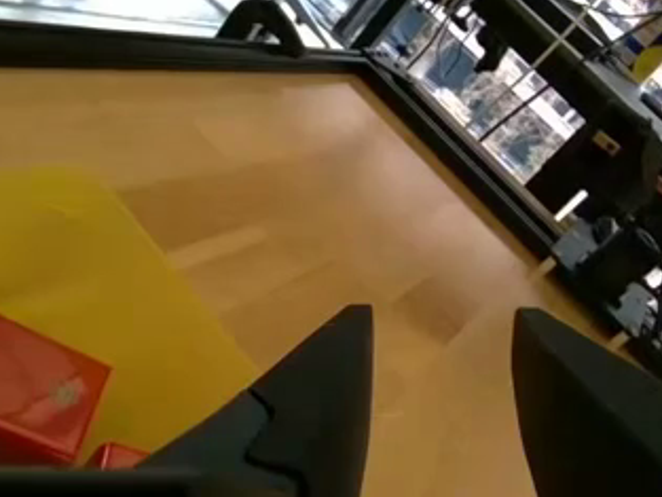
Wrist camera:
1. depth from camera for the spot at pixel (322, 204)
52.5cm
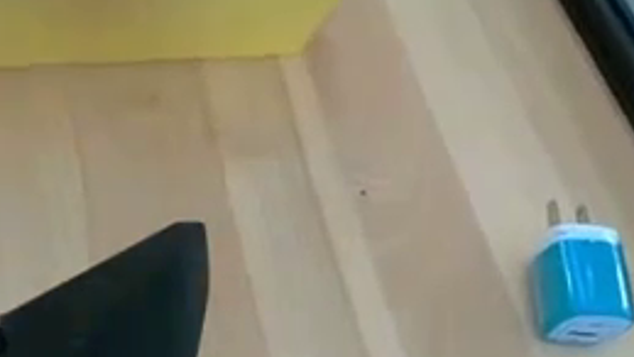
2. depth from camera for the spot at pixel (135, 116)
29.8cm
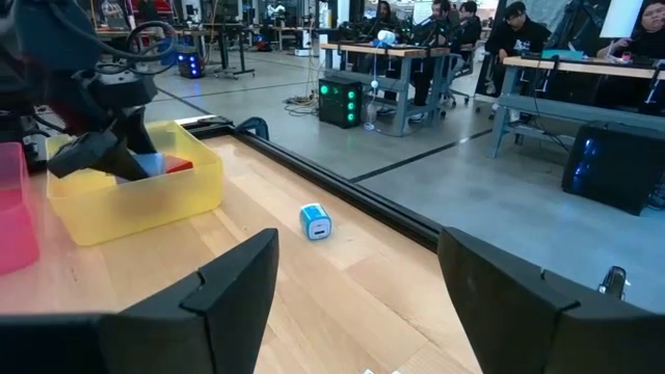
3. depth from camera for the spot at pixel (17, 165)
50.7cm
